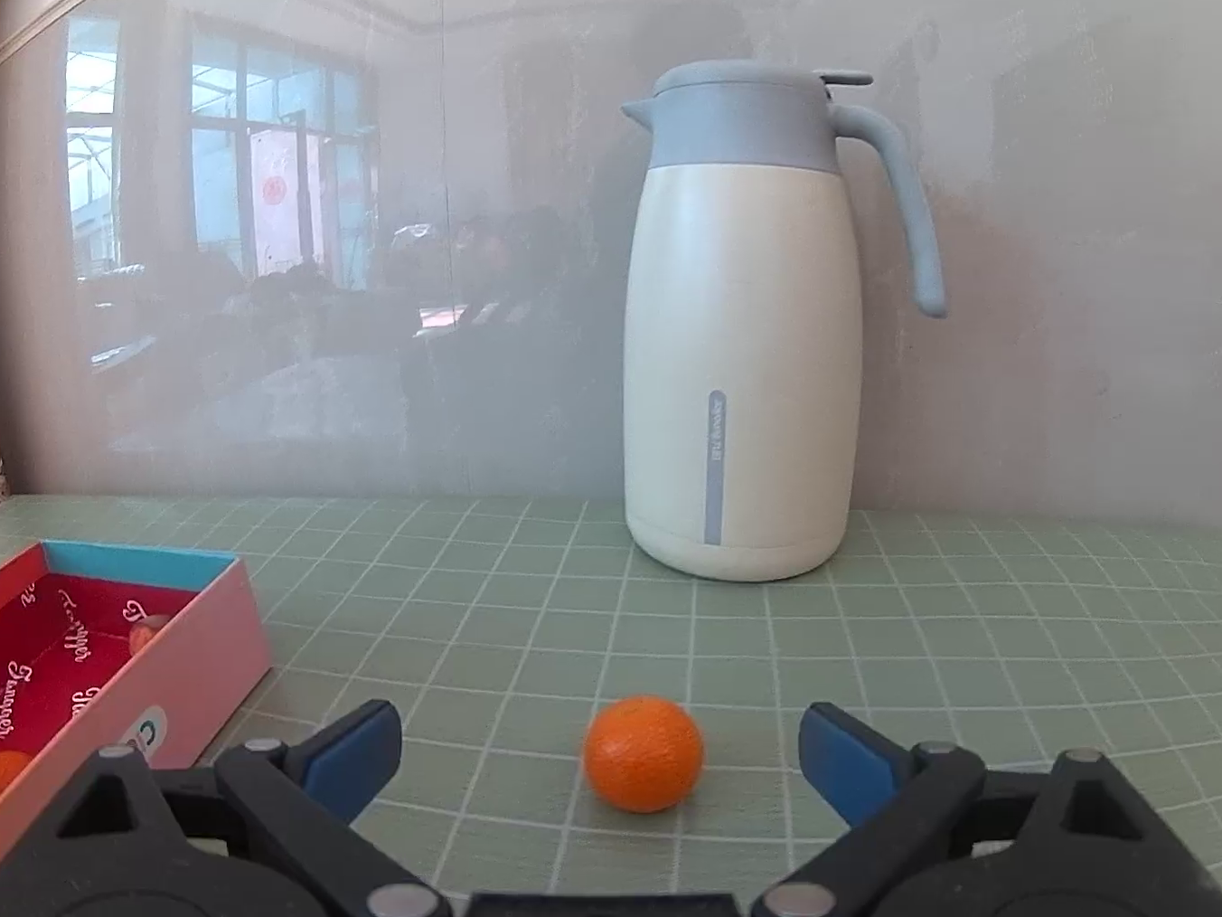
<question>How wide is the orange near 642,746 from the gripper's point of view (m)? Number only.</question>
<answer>0.039</answer>
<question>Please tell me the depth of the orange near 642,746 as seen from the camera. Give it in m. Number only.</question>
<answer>0.204</answer>
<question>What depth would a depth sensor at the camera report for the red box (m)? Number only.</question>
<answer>0.274</answer>
